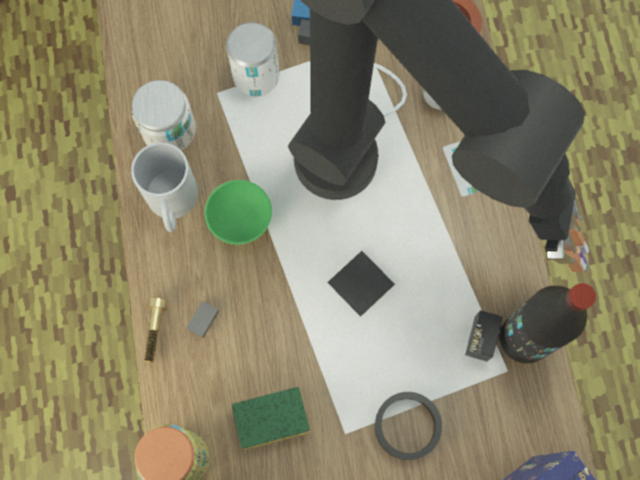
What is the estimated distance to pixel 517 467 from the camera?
49.43 inches

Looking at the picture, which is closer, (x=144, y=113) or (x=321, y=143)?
(x=321, y=143)

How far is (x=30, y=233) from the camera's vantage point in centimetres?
223.6

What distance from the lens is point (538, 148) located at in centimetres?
89.0

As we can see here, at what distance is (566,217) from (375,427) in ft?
1.36

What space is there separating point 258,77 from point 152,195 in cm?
24.9

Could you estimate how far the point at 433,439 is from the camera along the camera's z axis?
4.072 ft

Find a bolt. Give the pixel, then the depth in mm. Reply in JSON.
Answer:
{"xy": [154, 326], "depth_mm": 1288}

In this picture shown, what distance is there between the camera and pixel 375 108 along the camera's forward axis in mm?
1244

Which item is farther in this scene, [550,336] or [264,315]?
[264,315]

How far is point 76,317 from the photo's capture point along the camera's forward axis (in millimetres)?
2178

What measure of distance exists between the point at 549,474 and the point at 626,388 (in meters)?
1.18

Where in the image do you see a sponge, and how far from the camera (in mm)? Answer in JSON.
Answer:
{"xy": [270, 418], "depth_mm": 1235}

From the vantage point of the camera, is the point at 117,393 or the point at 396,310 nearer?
the point at 396,310

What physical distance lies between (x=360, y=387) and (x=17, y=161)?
1.37 m

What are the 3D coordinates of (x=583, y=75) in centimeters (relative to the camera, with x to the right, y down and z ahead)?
(69.8, -43.6, 234.7)

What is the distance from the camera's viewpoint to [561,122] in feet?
2.95

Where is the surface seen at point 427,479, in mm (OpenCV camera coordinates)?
(152, 338, 1252)

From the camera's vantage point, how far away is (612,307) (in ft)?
7.15
